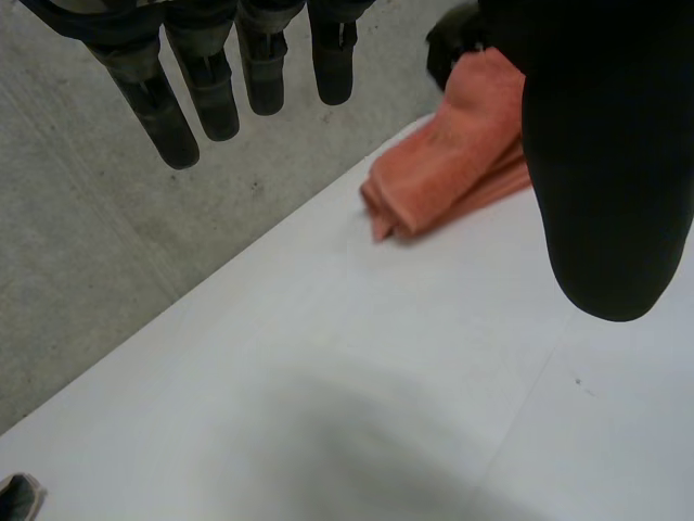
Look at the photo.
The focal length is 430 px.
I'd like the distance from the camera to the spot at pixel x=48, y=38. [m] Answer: Around 0.525 m.
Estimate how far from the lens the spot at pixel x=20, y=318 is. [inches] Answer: Close to 20.3 in.
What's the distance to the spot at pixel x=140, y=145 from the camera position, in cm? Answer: About 59.8 cm from the camera.
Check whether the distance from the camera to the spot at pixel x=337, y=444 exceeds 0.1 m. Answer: yes
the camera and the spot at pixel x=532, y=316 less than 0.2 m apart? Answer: no
